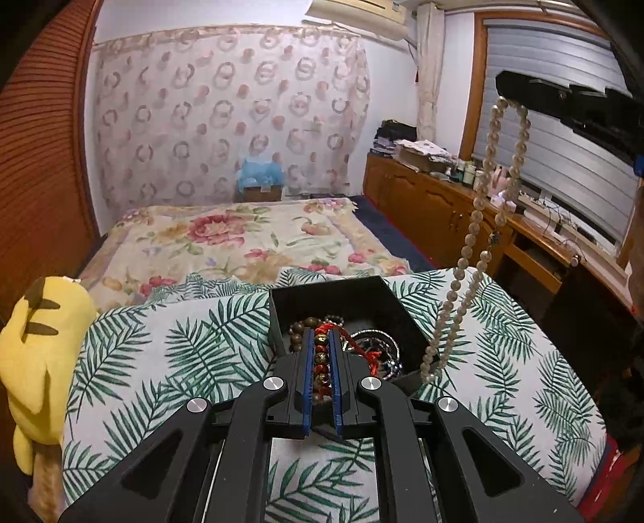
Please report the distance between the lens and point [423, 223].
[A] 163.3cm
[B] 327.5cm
A
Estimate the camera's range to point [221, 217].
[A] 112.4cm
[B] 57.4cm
A
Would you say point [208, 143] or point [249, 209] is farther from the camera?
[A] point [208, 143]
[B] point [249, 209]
A
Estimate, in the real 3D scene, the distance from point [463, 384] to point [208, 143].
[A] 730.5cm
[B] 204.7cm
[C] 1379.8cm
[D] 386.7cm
B
